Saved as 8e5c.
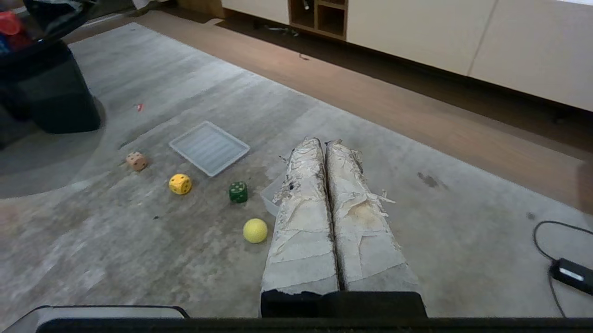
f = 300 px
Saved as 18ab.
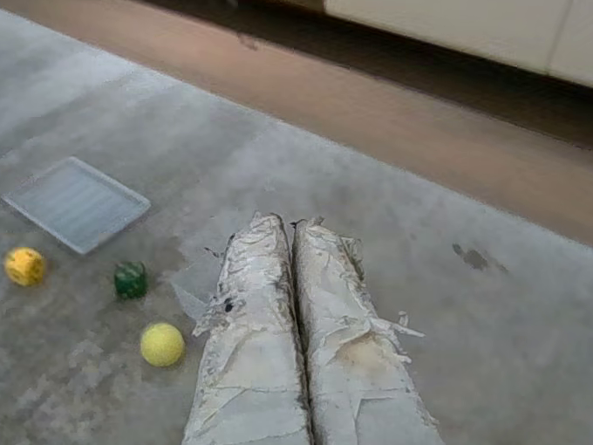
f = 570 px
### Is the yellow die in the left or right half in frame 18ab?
Left

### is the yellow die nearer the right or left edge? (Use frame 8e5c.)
Left

